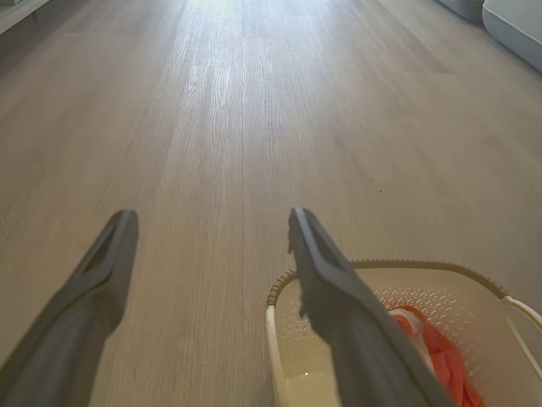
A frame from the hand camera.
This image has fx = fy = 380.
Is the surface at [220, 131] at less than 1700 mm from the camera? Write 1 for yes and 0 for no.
1

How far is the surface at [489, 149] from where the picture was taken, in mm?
1027

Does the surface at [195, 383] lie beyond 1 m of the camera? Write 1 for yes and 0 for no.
0

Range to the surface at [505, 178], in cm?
94.2

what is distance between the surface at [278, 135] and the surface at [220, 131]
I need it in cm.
15.7

